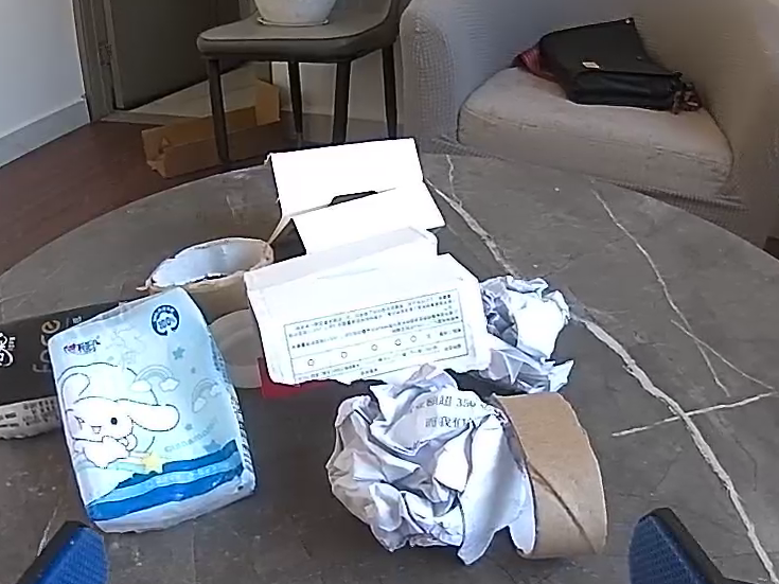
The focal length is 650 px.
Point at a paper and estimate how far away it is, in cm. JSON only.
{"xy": [422, 460], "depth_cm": 17.7}
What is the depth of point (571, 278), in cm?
31.3
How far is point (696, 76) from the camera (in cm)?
111.8
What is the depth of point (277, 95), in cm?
182.7
